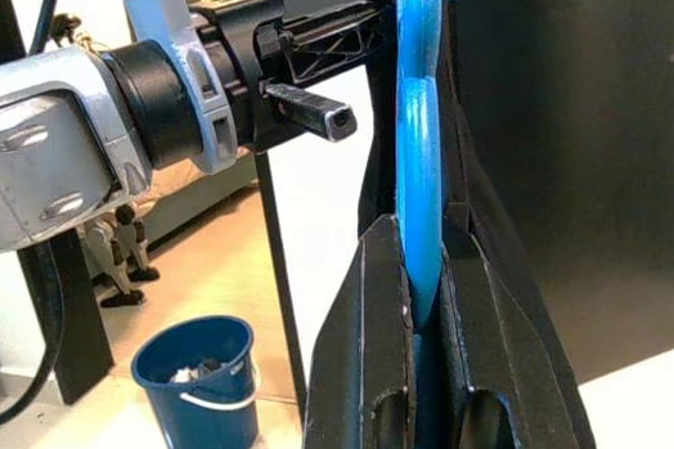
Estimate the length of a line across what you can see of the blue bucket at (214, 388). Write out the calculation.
Physical size: about 21.0 cm
Edge pixels: (155, 416), (252, 371)
Size in pixels = sqrt((252 - 155)^2 + (416 - 371)^2) = 107 px
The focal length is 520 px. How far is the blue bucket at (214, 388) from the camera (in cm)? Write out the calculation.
Depth = focal length * physical size / size in pixels = 520 * 21.0 / 107 = 102.1 cm
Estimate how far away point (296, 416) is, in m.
1.132
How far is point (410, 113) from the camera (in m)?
0.084
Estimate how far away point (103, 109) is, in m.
0.179
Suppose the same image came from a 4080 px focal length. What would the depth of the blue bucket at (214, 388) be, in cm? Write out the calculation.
Depth = focal length * physical size / size in pixels = 4080 * 21.0 / 107 = 800.7 cm
